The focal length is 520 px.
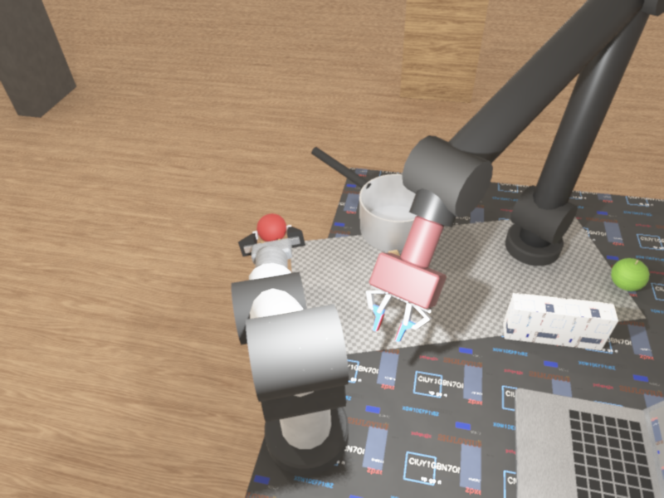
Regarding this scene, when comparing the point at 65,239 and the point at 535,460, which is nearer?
the point at 535,460

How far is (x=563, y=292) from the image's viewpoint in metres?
1.08

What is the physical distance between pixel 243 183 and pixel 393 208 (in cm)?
170.2

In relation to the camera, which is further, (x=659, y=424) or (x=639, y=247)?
(x=639, y=247)

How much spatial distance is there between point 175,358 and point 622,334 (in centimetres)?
159.4

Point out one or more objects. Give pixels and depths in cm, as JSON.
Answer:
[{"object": "pot", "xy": [380, 203], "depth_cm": 127.6}, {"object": "box", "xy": [559, 321], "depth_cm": 93.8}]

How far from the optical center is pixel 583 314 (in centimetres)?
92.1

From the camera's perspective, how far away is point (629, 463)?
81.3 centimetres

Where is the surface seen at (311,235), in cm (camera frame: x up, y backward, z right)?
(6.7, -252.6, -9.9)

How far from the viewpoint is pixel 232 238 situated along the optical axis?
252.5 cm

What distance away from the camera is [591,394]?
0.91 meters

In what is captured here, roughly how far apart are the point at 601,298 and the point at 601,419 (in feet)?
0.95

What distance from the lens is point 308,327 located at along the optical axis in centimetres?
63.4

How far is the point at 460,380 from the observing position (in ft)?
3.08

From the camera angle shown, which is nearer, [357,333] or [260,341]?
[260,341]

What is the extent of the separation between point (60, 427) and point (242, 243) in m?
1.32

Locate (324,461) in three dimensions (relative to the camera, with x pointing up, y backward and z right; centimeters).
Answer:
(-33.2, -80.8, -1.2)

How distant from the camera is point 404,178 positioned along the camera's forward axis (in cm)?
78.5
